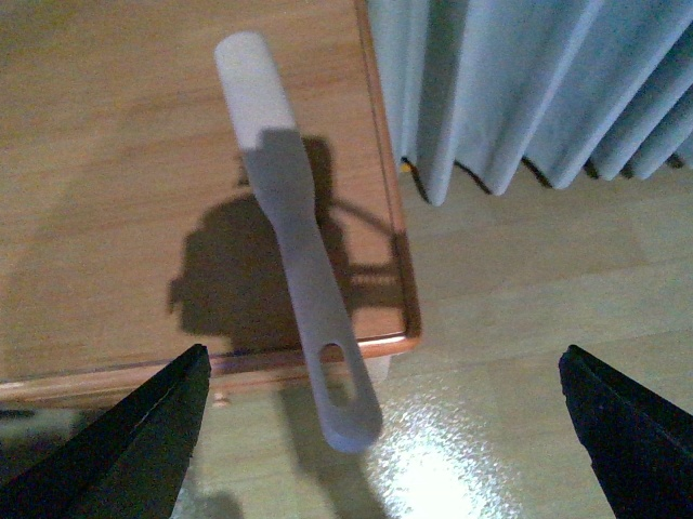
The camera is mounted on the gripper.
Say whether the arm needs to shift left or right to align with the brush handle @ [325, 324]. Left.
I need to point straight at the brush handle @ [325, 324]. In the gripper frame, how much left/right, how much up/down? Left 1.8 cm, down 5.2 cm.
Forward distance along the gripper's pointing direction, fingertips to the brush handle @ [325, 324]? 8.0 cm.
